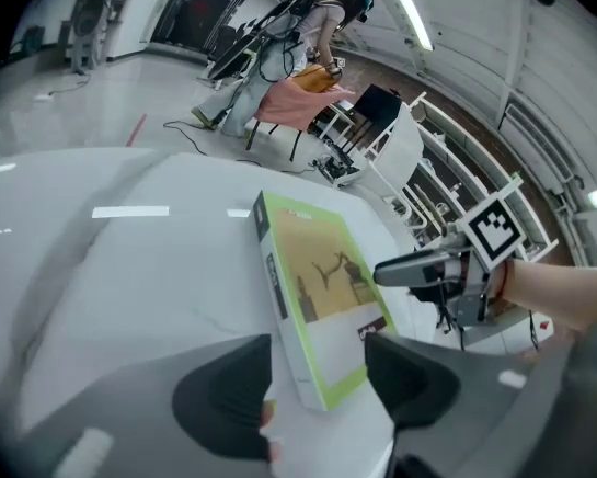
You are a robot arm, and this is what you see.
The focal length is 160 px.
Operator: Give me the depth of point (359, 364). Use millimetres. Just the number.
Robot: 132
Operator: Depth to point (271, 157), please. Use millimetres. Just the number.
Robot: 1410
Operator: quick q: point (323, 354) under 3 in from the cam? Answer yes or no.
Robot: no
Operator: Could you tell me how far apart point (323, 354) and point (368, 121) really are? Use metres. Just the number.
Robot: 4.153
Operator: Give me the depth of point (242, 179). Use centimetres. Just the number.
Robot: 26.0
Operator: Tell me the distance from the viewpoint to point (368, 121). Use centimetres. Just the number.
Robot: 297.3
